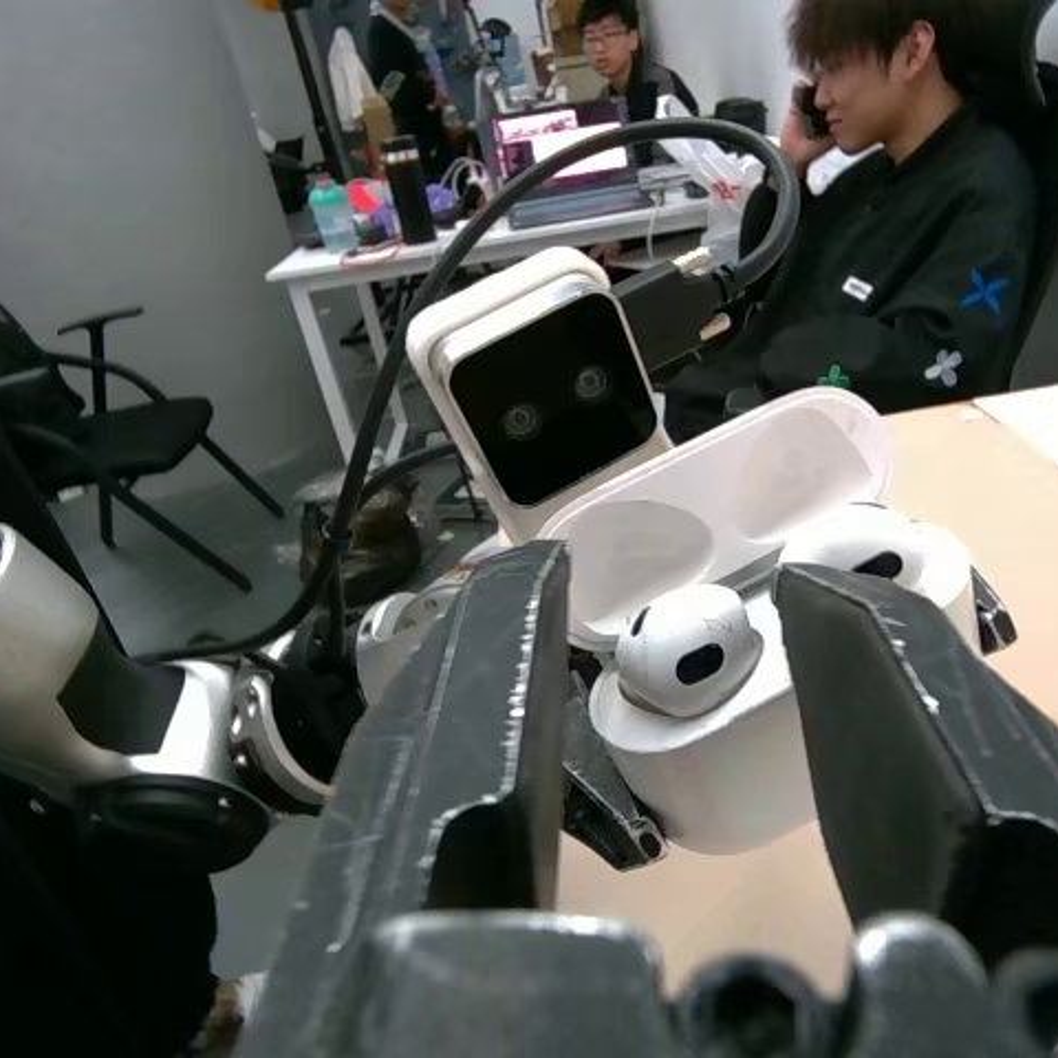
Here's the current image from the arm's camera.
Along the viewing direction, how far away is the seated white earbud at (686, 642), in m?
Roughly 0.130 m from the viewpoint.
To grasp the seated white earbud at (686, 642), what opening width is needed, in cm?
It measures about 2.2 cm.
